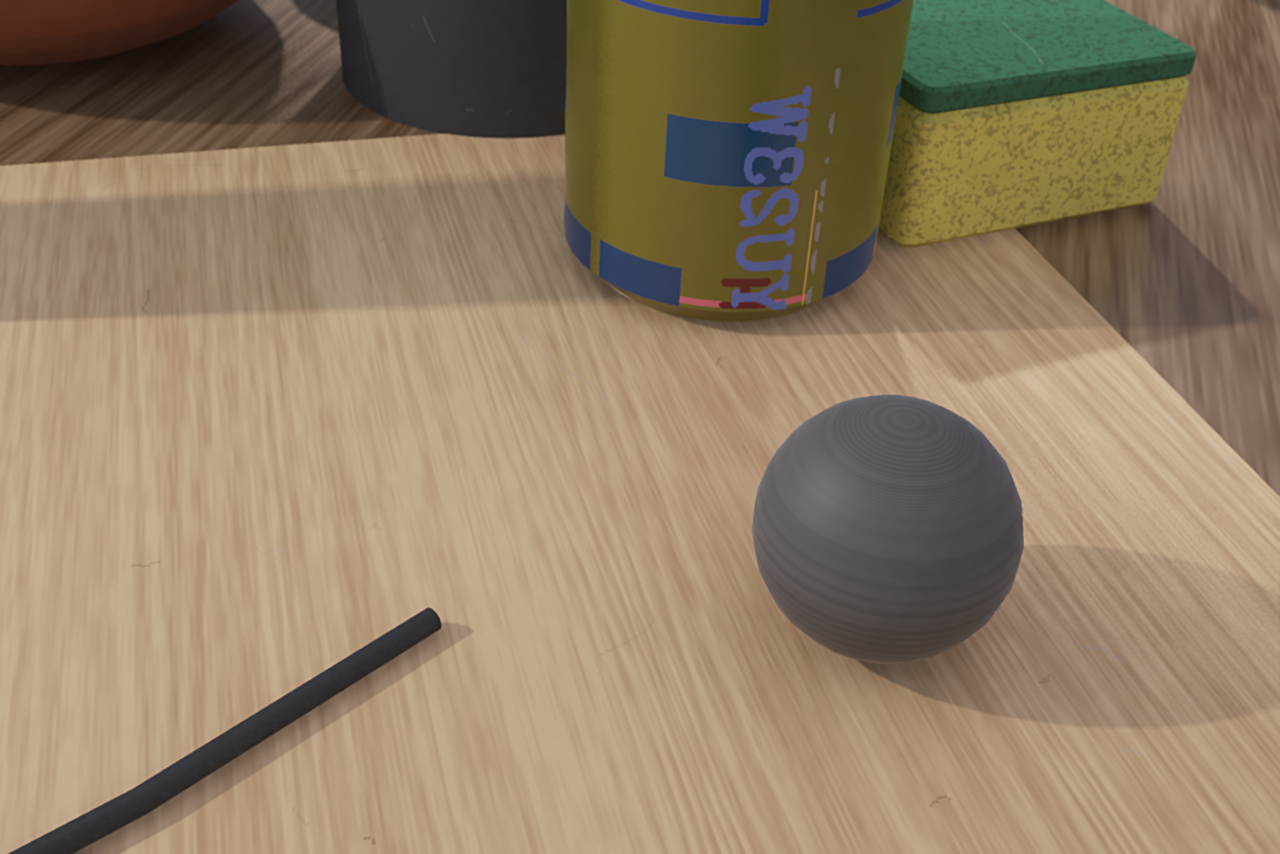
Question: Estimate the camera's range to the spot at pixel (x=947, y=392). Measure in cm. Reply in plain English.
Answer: That's 28.3 centimeters.

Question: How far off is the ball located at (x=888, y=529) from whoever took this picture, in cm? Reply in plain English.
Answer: 19.7 centimeters or so.

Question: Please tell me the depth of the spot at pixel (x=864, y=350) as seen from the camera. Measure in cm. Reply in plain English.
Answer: The camera is 29.4 centimeters from the spot at pixel (x=864, y=350).

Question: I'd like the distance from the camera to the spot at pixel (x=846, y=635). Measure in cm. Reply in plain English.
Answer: Estimated at 20.6 centimeters.

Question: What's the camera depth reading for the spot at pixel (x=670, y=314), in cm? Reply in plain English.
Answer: It's 30.2 centimeters away.

